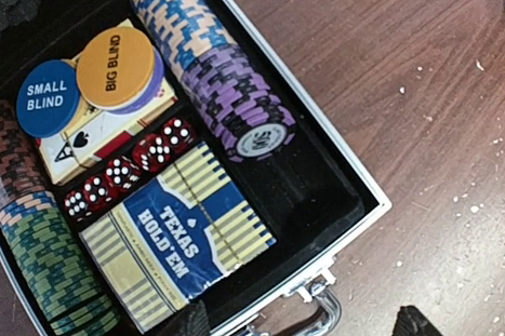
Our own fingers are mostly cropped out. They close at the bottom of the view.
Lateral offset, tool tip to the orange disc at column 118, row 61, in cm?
10.1 centimeters left
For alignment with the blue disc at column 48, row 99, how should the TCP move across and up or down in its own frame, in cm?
14.9 centimeters left / 3.3 centimeters up
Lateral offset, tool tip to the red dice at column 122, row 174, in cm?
9.9 centimeters left
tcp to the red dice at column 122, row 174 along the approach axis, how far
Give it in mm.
about 97 millimeters
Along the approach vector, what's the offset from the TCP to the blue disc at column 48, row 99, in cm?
about 10.8 centimeters
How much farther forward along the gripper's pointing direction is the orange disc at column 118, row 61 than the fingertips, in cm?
about 12.0 centimeters
